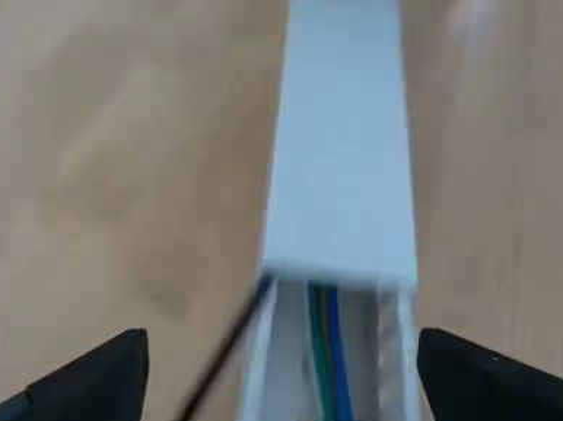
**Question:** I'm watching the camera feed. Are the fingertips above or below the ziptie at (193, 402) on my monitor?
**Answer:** The fingertips appear above the ziptie at (193, 402) in the photo.

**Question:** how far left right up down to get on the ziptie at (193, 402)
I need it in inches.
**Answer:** Correction is 1.2 inches left and 2.0 inches down.

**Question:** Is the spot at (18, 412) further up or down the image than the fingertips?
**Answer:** In the image, the spot at (18, 412) appears further down.

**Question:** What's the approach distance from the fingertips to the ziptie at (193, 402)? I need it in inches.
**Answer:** 1.9 inches or so.

